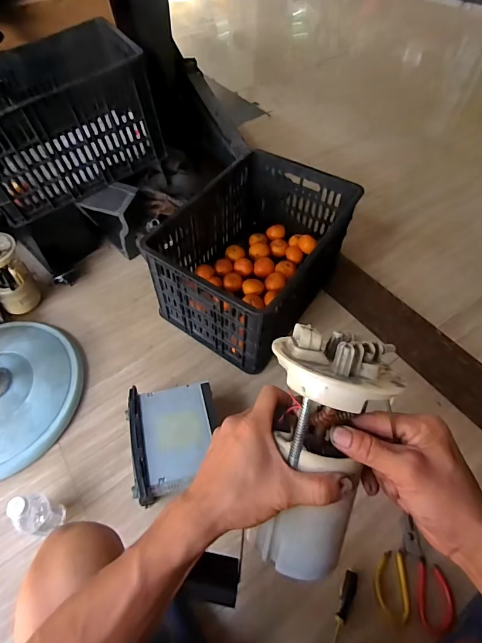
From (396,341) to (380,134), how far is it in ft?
4.877

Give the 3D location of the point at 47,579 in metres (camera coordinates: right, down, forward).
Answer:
(-0.177, 0.230, 0.350)

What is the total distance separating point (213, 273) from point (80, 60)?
0.704m

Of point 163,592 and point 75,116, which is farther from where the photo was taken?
point 75,116

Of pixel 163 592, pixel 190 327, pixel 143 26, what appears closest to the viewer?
pixel 163 592

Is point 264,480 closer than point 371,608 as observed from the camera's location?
Yes

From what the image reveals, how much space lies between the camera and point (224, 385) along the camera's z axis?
2.978 ft

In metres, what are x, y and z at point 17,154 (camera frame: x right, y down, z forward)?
(-0.510, -0.382, 0.763)

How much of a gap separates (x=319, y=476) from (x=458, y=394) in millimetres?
748

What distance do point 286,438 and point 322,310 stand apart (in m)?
0.748

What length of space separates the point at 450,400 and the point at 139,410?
0.717 meters

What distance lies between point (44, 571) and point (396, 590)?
63.3 centimetres

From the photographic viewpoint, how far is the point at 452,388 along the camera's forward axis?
37.45 inches

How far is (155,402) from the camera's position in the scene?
2.552ft

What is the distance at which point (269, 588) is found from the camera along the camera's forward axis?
72.4 cm

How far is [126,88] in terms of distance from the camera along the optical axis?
2.532 ft

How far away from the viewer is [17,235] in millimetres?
1120

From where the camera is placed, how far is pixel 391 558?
75.6 cm

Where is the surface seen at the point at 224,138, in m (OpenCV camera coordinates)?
(-0.061, -0.674, 1.292)

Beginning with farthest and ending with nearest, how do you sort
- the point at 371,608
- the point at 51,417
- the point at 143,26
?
1. the point at 143,26
2. the point at 51,417
3. the point at 371,608

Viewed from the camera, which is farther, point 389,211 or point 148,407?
point 389,211

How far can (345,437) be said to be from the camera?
1.144ft

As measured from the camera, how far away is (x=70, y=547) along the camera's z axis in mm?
367
